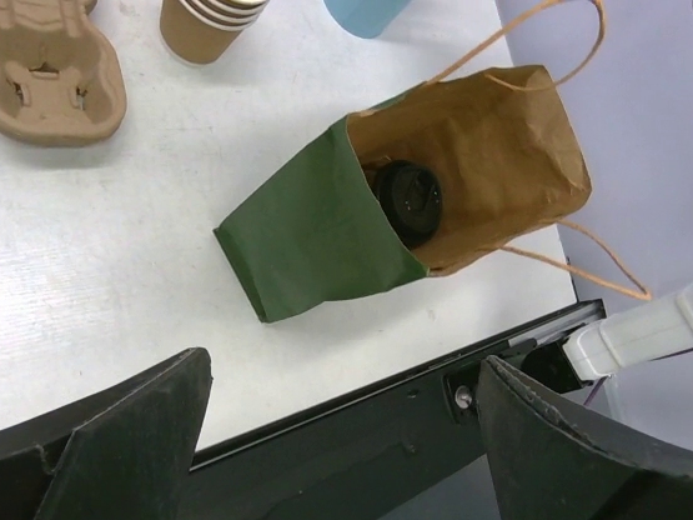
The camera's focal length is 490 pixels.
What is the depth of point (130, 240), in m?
0.457
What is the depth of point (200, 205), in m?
0.498
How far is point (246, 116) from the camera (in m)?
0.539
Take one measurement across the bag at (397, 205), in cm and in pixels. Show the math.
Actual size ~ 33.1 cm
Edges: (246, 293), (563, 110)
Apparent size = sqrt((563 - 246)**2 + (293 - 110)**2) = 366 px
